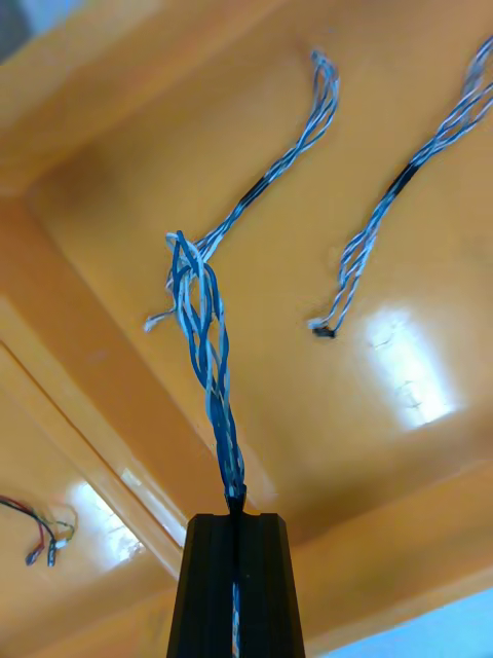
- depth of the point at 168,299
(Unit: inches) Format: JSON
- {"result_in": 9.5}
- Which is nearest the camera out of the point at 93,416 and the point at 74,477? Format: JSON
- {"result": "point at 93,416"}
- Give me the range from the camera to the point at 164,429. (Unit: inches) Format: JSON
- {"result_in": 9.5}
